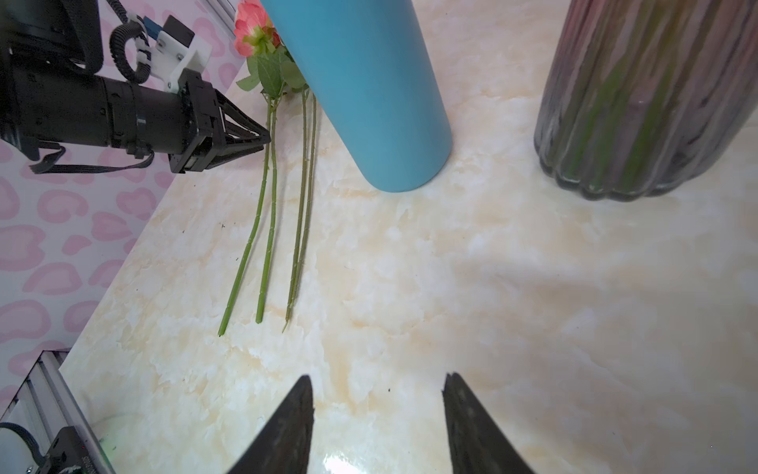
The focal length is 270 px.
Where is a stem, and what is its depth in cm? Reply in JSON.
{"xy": [243, 264], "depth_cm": 33.1}
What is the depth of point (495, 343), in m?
0.189
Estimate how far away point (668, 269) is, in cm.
16.4
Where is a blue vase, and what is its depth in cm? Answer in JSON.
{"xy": [356, 46], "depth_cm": 15.6}
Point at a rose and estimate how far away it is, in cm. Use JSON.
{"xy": [256, 36], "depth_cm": 42.6}
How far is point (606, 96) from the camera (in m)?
0.140
